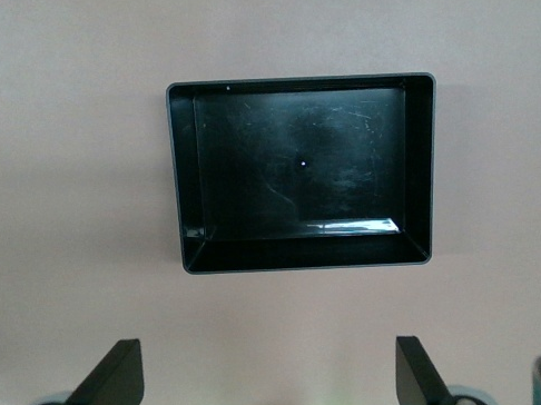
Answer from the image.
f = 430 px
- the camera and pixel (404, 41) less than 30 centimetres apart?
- No.
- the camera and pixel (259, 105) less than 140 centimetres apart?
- Yes.
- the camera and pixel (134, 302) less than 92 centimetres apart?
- Yes.
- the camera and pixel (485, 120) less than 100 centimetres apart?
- Yes.
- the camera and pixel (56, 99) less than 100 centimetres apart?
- Yes.
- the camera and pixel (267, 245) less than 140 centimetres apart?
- Yes.
